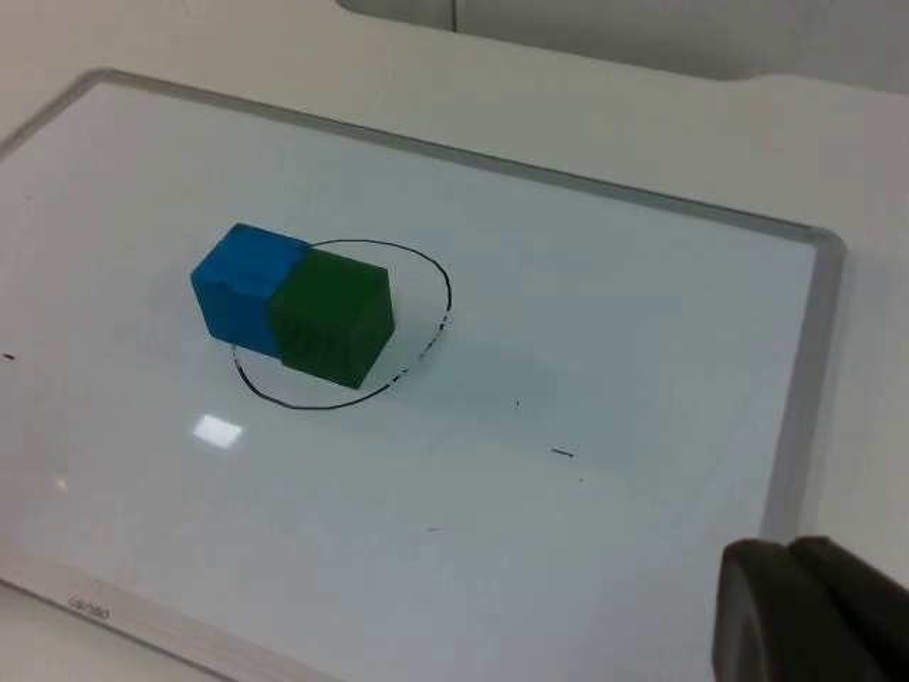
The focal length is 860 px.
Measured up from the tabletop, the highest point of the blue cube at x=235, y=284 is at 53 mm.
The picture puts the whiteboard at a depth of 469 mm.
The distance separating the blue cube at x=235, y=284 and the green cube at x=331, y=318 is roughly 57 mm.
